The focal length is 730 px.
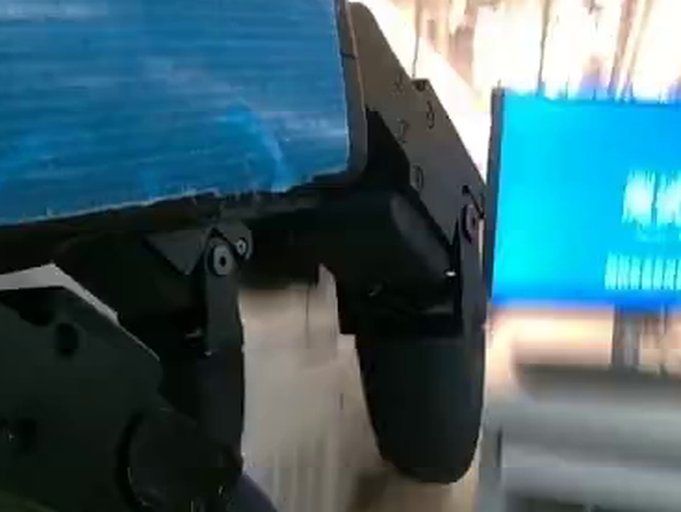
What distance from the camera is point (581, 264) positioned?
1.106 meters

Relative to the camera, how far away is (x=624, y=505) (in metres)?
0.924

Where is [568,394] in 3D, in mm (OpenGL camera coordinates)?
(306, -186, -966)

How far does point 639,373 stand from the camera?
1.073m

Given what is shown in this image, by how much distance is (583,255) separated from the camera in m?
1.106

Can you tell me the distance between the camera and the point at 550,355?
114.0 centimetres

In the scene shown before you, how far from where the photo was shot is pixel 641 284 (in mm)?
1113

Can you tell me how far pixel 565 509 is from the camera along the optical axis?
1016 millimetres

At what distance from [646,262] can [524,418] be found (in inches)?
13.99

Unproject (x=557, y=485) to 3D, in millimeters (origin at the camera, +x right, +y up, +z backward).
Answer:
(286, -302, -941)

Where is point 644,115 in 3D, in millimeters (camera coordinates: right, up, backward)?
(459, 210, -1103)

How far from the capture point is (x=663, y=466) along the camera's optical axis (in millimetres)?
918

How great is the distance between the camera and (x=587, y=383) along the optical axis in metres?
1.027
